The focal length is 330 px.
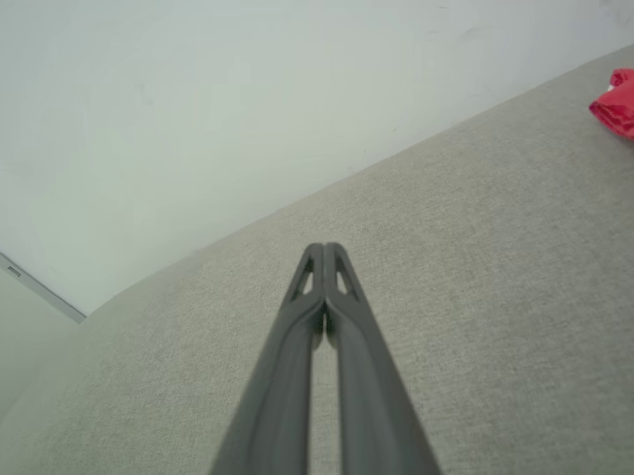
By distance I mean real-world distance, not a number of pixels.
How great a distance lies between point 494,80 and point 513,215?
1.360ft

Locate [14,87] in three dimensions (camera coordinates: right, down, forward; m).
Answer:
(-0.612, -0.304, 0.628)

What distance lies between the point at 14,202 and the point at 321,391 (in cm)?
99.0

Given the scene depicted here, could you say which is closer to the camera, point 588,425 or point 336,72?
point 588,425

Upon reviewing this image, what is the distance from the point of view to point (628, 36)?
1.520 feet

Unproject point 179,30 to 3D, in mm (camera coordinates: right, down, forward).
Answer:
(-236, -356, 540)

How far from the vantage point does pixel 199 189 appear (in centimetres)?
71.9

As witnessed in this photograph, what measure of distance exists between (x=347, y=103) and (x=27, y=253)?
98.6 cm

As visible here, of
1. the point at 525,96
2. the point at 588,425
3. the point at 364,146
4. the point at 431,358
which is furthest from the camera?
the point at 364,146

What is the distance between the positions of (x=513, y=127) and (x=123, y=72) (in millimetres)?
653

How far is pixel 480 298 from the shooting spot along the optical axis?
0.659ft

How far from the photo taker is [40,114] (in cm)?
65.6

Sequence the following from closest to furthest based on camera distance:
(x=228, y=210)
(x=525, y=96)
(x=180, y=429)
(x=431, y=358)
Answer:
(x=431, y=358)
(x=180, y=429)
(x=525, y=96)
(x=228, y=210)

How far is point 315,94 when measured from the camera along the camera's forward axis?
57.5 cm

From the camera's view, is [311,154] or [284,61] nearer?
[284,61]

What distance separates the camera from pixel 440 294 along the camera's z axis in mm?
218

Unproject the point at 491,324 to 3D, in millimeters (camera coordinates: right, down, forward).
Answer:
(102, 51, 185)

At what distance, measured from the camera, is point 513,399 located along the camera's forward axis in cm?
15.5

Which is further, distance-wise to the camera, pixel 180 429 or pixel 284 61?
pixel 284 61

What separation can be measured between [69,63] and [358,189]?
613mm

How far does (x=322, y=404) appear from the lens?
0.678ft

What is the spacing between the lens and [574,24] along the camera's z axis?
46.6cm

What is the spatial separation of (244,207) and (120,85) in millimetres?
331
